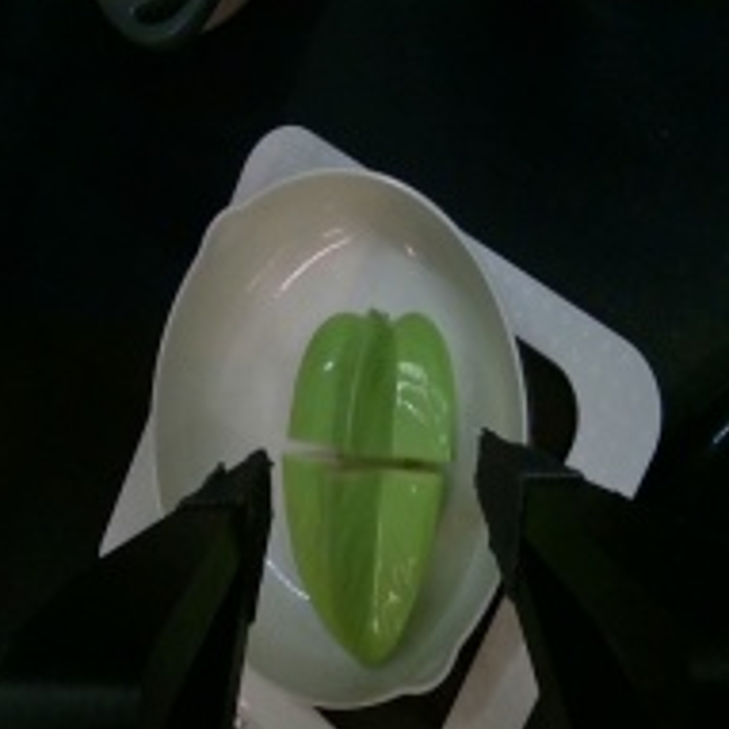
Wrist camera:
(1) How far into the scene is point (x=688, y=391), counting from the camera?
A) 7.5 inches
B) 4.1 inches
Solution: A)
(2) Can you tell how far the white kitchen scale at (x=582, y=372) is from the camera?
A) 7.1 inches
B) 4.9 inches
Solution: A)
(3) Which is closer to where the photo was taken from, point (x=417, y=97) or point (x=62, y=417)?
A) point (x=62, y=417)
B) point (x=417, y=97)
Solution: B)
(4) How far is point (x=669, y=97) away from the white kitchen scale at (x=582, y=372)?
A) 14.2 inches
B) 6.6 inches
C) 3.1 inches
Solution: C)
(5) How much distance separates the camera from point (x=566, y=356)?
A) 7.1 inches
B) 3.9 inches
Solution: A)
(6) Tell me how far into the scene point (x=1, y=59) sits, measured from the camera.
A) 11.6 inches
B) 18.0 inches
C) 28.1 inches
D) 43.8 inches
Solution: A)
